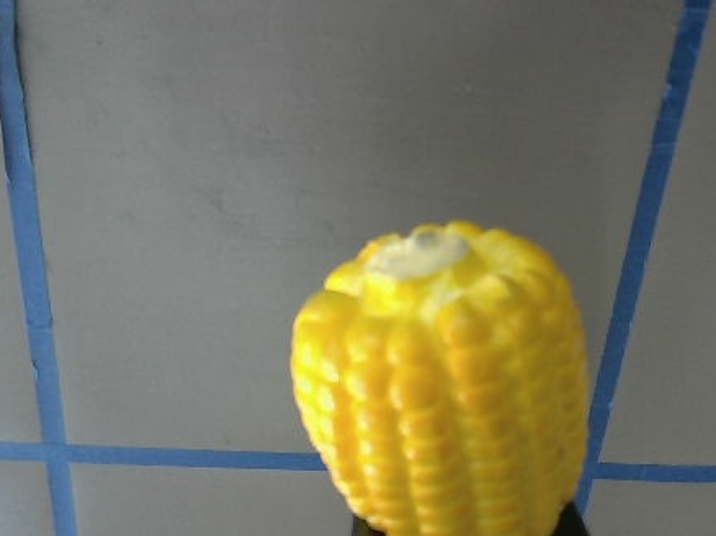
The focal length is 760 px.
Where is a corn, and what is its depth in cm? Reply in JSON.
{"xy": [438, 357], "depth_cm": 11.2}
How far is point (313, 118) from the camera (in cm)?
27.9
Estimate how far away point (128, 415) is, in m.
0.33
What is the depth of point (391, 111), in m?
0.28
